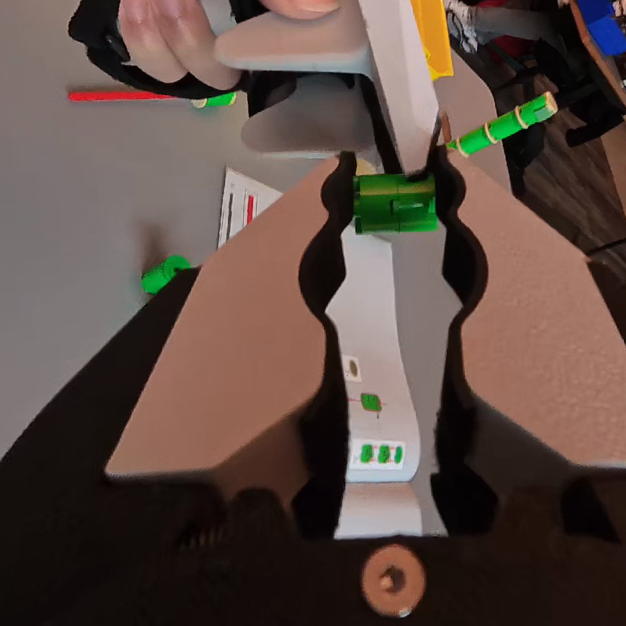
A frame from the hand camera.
Next, the distance between the spot at pixel (280, 591) and the spot at pixel (146, 371). (in inches) Answer in a sentence. The 3D distance between the spot at pixel (280, 591) and the spot at pixel (146, 371) comes to 1.5 inches.
Next, the distance between the spot at pixel (133, 99) and the spot at pixel (502, 243). (in inches) Answer in a sentence. The 3D distance between the spot at pixel (133, 99) and the spot at pixel (502, 243) comes to 11.9 inches.
Next, the distance between the spot at pixel (155, 15) and the spot at pixel (236, 278). (in inches) Answer in a sentence. The 3D distance between the spot at pixel (155, 15) and the spot at pixel (236, 278) comes to 5.5 inches.
Which is the closer of the two, the spot at pixel (280, 591) or the spot at pixel (236, 278)? Answer in a sentence. Comparing how far the spot at pixel (280, 591) and the spot at pixel (236, 278) are from the camera, the nearer is the spot at pixel (280, 591).
Depth comparison between the spot at pixel (155, 15) and the spot at pixel (133, 99): which is farther? Answer in a sentence. Between the spot at pixel (155, 15) and the spot at pixel (133, 99), the more distant from the lens is the spot at pixel (133, 99).
Am I right that the spot at pixel (113, 25) is closer to the camera than the spot at pixel (502, 243), or not? Answer yes or no. No.
